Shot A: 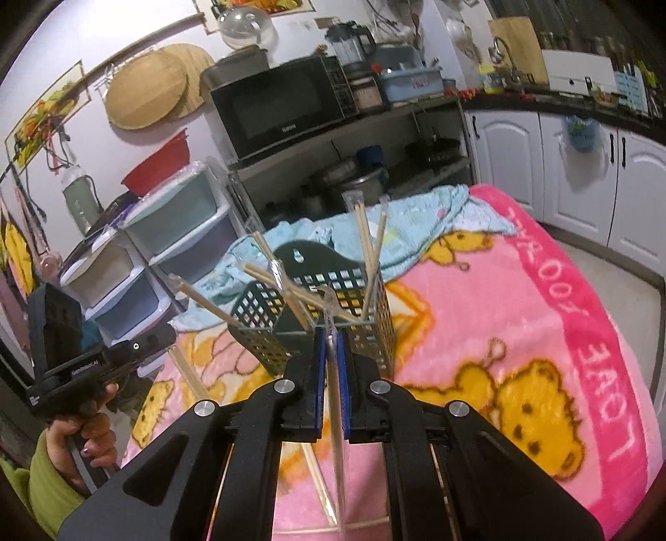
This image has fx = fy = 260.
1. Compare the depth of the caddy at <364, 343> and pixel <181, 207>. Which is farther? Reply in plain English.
The farther one is pixel <181, 207>.
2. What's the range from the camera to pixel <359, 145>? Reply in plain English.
I'd estimate 121.8 cm.
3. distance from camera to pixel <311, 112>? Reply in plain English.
70.9 cm or so.
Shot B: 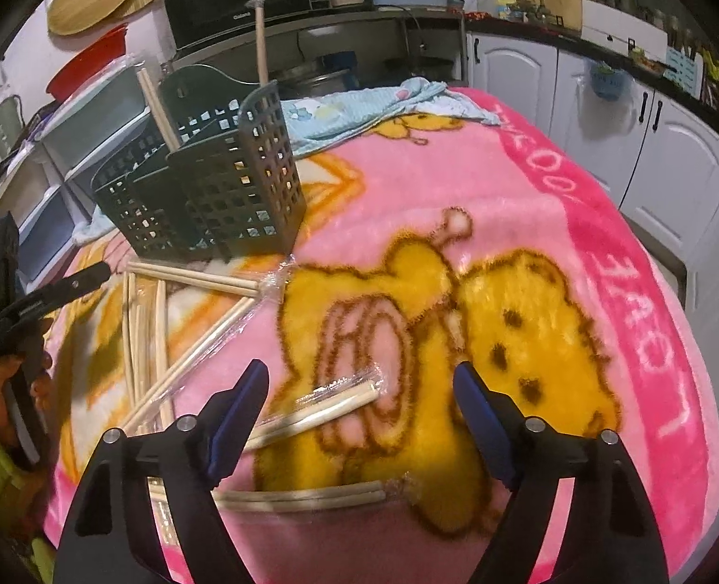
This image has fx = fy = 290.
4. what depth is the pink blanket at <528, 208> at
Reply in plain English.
Looks like 19.6 cm.
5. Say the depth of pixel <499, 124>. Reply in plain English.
It's 32.1 cm away.
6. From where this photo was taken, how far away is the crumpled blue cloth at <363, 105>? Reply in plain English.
36.1 cm from the camera.
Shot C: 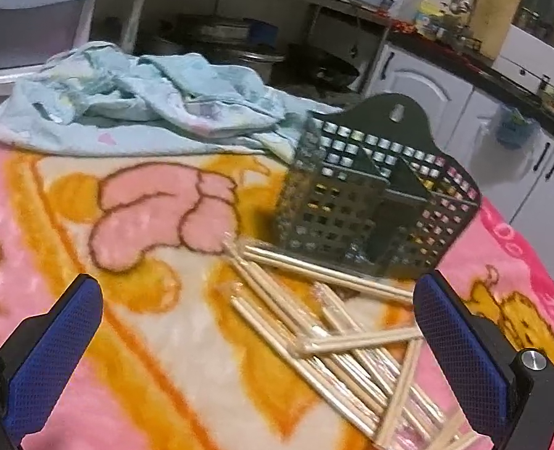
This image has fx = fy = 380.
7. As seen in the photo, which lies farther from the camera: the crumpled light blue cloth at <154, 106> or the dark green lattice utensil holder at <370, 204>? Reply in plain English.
The crumpled light blue cloth is further.
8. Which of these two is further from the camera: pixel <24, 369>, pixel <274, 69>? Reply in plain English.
Pixel <274, 69> is deeper.
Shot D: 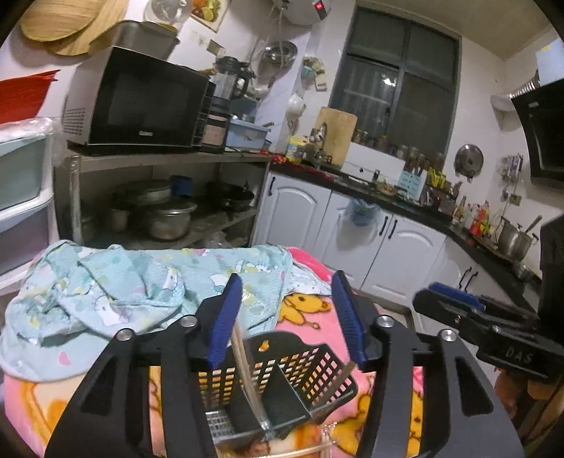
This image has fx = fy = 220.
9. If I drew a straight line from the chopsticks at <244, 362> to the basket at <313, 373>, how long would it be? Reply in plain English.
I'd say 14.2 cm.
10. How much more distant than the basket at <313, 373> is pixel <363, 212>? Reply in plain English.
95.0 cm, approximately.
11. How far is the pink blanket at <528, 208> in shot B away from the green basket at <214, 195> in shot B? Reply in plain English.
It's about 23.7 cm.
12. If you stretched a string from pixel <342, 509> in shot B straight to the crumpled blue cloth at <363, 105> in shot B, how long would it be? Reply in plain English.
Best guess: 45.6 cm.
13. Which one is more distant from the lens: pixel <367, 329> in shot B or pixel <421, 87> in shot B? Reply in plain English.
Pixel <421, 87> in shot B is deeper.
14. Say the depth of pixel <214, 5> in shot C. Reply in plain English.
It's roughly 113.1 cm from the lens.
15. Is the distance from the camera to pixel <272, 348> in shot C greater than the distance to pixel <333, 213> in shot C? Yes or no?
no
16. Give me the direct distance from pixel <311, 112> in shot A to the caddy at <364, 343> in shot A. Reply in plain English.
My estimate is 75.6 cm.
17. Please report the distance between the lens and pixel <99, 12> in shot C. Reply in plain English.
About 83.8 cm from the camera.
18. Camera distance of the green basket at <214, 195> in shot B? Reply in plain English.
The depth is 17.2 cm.
